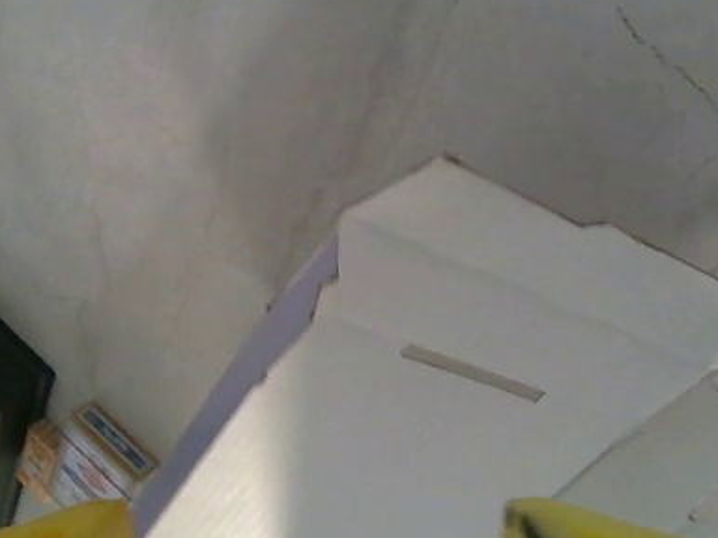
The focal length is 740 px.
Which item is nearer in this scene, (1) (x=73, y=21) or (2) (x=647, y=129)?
(2) (x=647, y=129)

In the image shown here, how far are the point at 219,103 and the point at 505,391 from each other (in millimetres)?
161

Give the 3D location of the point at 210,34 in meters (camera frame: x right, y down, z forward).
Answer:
(-0.058, -0.092, 0.282)

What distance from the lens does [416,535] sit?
0.845 feet

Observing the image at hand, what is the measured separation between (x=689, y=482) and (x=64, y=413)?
1.159 ft

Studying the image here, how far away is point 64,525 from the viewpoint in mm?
80

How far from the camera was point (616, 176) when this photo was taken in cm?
22.8

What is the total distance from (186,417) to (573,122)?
0.829 feet

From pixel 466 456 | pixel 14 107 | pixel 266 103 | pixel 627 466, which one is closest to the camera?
pixel 466 456

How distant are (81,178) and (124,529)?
29.7cm

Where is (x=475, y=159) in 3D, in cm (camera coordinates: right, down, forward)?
(3.9, -3.7, 24.8)

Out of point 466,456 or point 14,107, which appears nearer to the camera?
point 466,456

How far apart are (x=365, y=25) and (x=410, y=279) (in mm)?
112

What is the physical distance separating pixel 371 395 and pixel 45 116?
9.47 inches

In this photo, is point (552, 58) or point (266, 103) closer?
point (552, 58)

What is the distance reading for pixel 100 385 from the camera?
1.362ft

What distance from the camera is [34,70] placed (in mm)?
341

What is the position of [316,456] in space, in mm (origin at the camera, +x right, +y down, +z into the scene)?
(-13, 57, 222)

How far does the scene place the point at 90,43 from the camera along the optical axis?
0.315m

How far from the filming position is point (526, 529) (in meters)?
0.084

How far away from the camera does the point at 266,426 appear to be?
20.5 centimetres

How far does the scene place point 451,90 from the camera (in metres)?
0.243

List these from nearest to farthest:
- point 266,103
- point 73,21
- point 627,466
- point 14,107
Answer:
point 627,466 < point 266,103 < point 73,21 < point 14,107
